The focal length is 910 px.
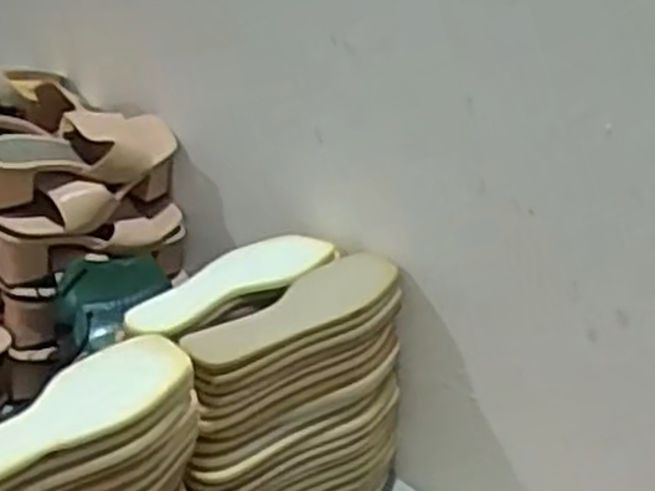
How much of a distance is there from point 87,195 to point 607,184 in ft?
1.881

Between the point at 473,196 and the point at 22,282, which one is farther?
the point at 22,282

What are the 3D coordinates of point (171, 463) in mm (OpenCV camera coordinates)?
(-117, 164, 678)

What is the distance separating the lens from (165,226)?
1.107 meters

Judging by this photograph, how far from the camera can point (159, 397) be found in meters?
0.638

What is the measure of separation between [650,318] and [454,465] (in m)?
0.286

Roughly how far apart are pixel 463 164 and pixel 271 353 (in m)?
0.244

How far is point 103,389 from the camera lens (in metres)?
0.643

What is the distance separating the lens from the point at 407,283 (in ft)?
2.865

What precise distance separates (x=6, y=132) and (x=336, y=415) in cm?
48.9

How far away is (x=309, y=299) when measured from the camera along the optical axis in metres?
0.828

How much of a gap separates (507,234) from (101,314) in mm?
444

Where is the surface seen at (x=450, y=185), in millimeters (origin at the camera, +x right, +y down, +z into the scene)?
(114, -56, 847)

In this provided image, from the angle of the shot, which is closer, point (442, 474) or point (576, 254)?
point (576, 254)

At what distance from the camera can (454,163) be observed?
83.0 centimetres

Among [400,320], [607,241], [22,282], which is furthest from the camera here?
[22,282]

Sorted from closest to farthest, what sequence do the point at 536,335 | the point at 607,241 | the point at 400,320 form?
the point at 607,241 → the point at 536,335 → the point at 400,320

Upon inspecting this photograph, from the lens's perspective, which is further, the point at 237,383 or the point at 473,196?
the point at 473,196

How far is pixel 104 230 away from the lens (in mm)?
1038

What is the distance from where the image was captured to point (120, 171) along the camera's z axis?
1027 millimetres

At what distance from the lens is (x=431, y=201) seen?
2.904 ft

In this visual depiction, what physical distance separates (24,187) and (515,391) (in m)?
0.553

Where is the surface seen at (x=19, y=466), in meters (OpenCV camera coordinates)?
(-0.199, 0.143, 0.576)
